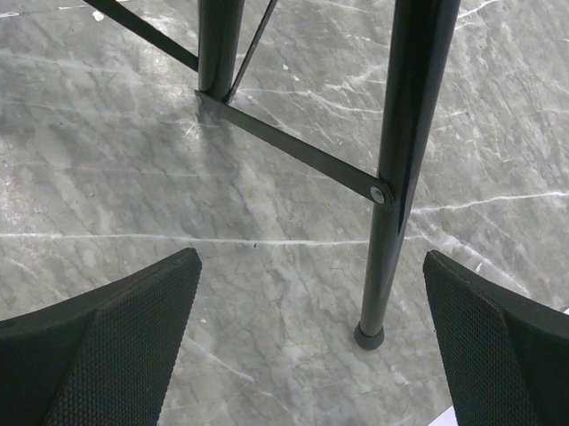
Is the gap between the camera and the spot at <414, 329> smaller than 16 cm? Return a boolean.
False
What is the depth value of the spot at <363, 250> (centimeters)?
26.5 cm.
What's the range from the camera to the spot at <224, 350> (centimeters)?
23.6 cm.
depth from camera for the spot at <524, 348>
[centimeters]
7.0 cm.
